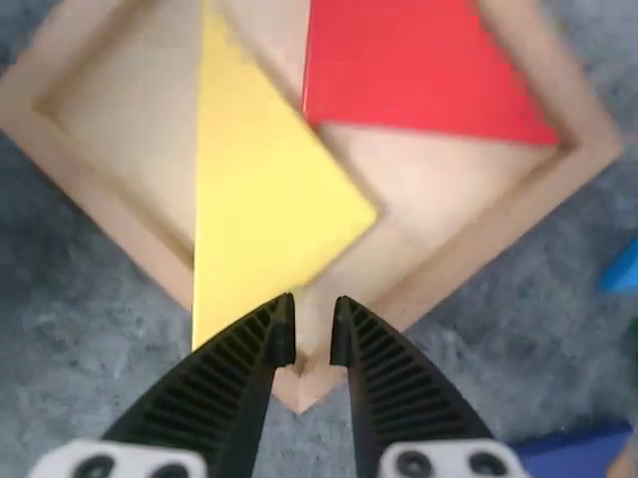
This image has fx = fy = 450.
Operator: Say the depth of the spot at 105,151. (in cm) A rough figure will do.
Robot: Roughly 13cm.
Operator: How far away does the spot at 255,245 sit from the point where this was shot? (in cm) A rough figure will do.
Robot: Around 13cm.
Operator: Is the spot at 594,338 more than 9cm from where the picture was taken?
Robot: yes
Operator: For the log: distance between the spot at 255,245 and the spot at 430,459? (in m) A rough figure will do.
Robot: 0.07m
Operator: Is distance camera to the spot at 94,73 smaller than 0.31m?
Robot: yes
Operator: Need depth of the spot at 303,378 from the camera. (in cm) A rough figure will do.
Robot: About 14cm from the camera.
